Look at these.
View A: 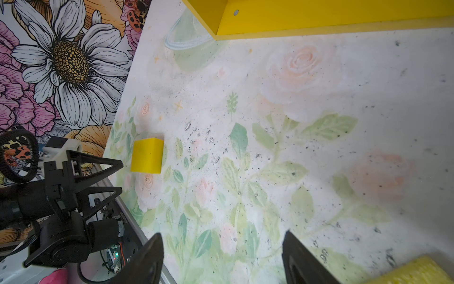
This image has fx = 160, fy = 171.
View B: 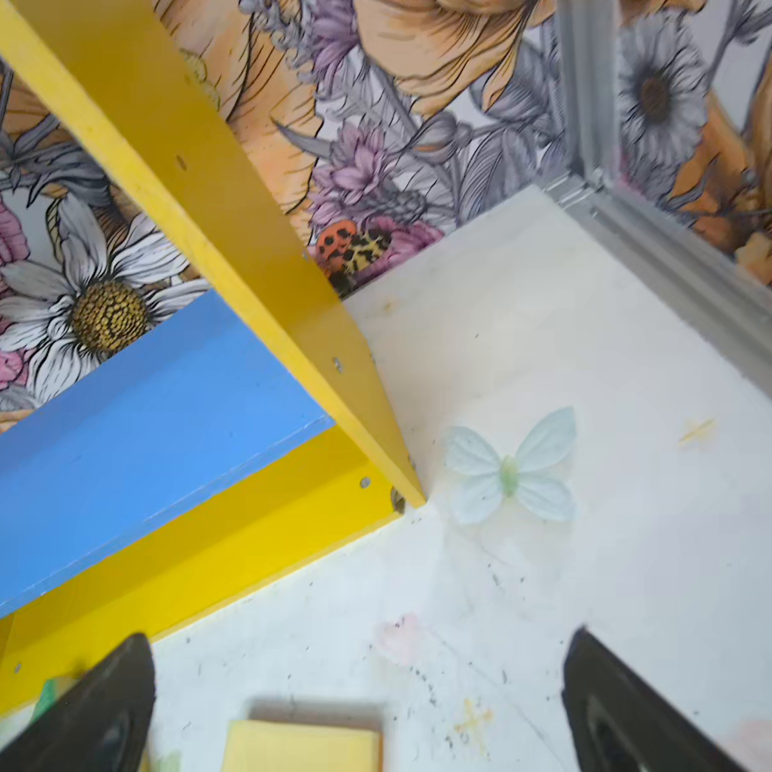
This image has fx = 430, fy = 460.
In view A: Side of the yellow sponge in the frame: left.
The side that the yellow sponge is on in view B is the left.
